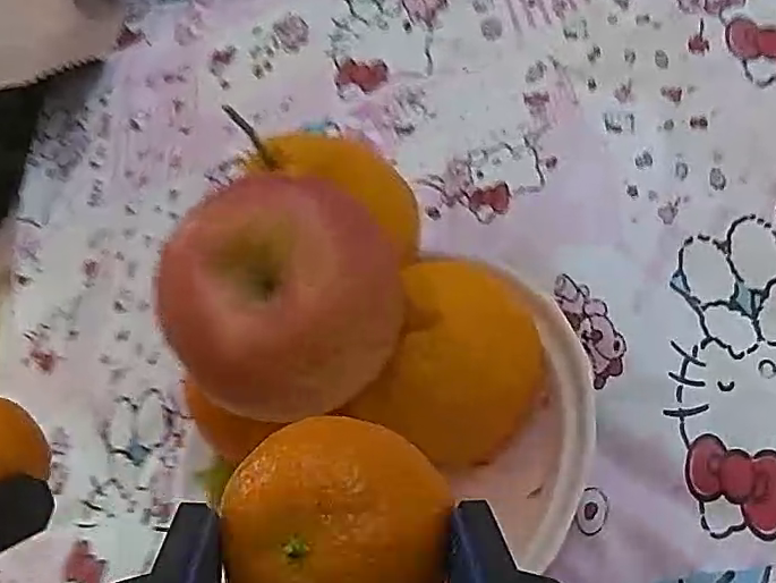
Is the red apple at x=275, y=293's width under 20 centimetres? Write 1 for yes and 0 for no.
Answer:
1
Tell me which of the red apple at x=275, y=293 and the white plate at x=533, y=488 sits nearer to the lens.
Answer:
the red apple
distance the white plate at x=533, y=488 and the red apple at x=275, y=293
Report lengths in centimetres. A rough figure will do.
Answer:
13 centimetres
